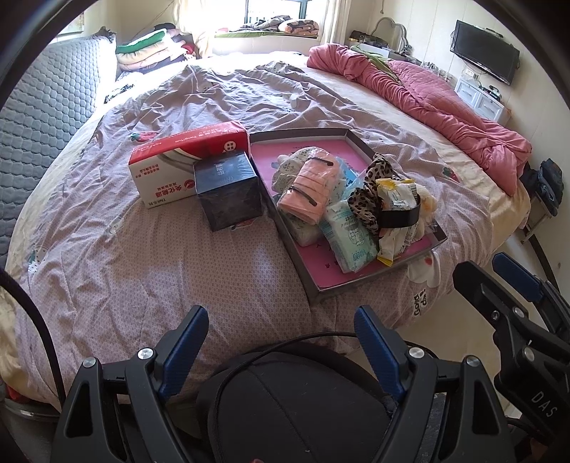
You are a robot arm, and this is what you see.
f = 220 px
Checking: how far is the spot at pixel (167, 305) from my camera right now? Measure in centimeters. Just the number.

21

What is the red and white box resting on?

the bed

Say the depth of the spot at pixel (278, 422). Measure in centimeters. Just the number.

13

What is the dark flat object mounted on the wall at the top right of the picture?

a television

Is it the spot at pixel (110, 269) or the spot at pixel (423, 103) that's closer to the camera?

spot at pixel (110, 269)

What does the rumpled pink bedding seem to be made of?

fabric

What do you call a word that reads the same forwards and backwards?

a palindrome

